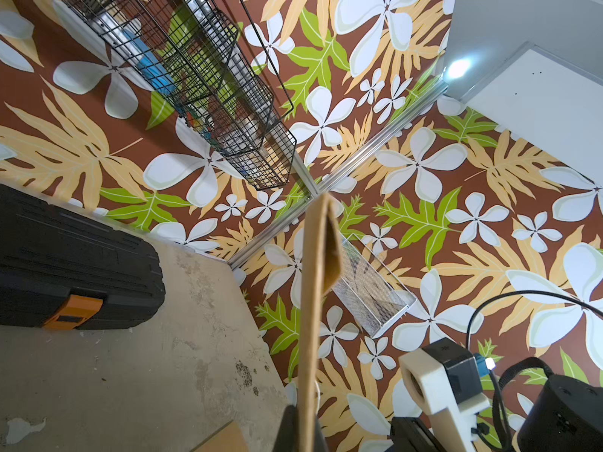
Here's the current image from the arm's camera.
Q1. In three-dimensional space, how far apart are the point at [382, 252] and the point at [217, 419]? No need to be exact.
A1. 22in

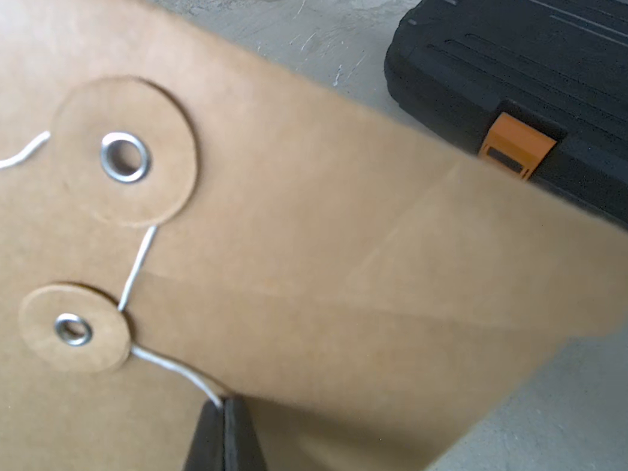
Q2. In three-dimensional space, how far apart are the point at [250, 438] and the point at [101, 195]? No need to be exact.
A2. 2in

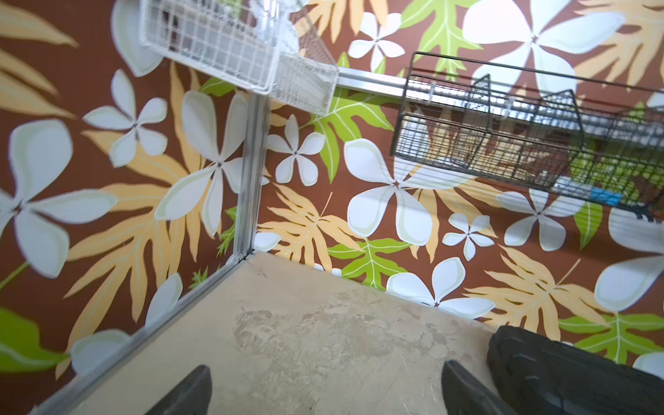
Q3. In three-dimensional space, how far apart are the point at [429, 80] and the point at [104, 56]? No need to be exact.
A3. 18in

